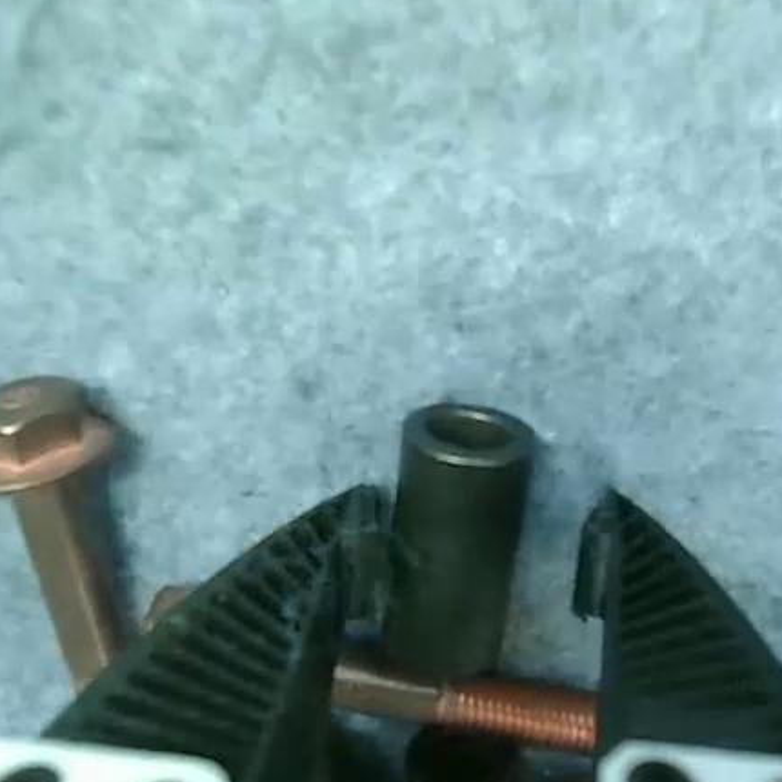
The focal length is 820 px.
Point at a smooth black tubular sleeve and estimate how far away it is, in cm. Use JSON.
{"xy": [464, 475], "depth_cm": 10.4}
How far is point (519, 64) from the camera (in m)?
0.100
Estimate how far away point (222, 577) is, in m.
0.102
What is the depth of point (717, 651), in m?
0.091
